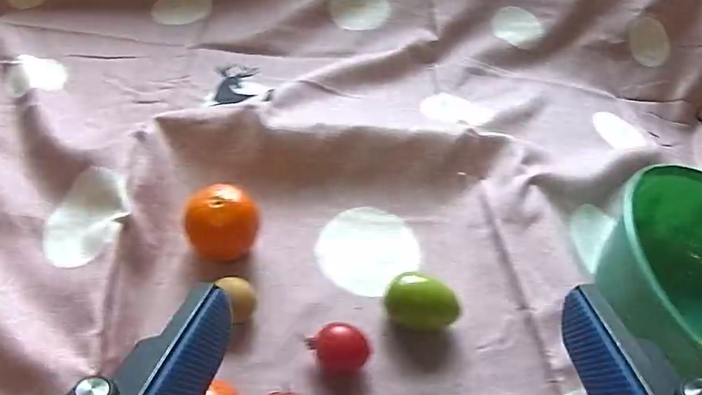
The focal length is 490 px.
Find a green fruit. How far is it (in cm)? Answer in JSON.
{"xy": [420, 302], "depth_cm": 26.0}
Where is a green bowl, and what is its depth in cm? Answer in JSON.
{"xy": [674, 271], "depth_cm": 35.3}
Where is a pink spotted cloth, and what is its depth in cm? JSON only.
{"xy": [433, 60], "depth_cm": 50.4}
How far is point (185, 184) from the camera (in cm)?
30.1
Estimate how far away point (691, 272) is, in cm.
35.5
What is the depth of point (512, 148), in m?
0.381
